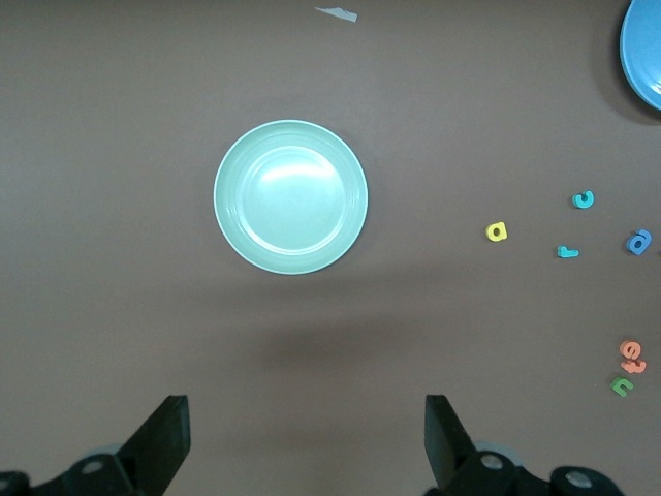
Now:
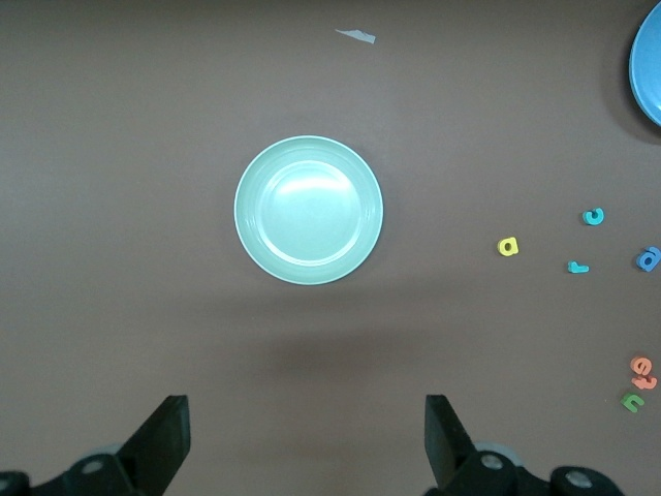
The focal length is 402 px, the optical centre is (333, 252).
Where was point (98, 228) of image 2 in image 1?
[73, 220]
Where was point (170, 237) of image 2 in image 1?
[149, 227]
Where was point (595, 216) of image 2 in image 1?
[585, 199]
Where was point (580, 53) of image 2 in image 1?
[570, 29]
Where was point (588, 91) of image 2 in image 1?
[577, 70]
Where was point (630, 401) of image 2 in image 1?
[619, 385]
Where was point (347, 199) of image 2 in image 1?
[331, 186]
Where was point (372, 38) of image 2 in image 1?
[354, 17]
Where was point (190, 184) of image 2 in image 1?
[168, 172]
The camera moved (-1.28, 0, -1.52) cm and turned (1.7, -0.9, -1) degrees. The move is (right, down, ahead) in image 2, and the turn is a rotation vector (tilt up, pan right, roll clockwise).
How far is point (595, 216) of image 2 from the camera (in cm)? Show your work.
In image 1: (585, 199)
Lens distortion: small
With the camera's turn undone = (585, 199) rotated by (-1.7, 0.9, 1) degrees = (594, 215)
Parallax in x = 594 - 595 = -1 px, too small to triangulate
Depth by eye ~ 55.5 cm
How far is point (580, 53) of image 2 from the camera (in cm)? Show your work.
In image 1: (570, 29)
Lens distortion: small
With the camera's turn undone = (570, 29) rotated by (-1.7, 0.9, 1) degrees = (579, 47)
Parallax in y = 47 - 53 = -6 px, too small to triangulate
Depth by eye ~ 53.8 cm
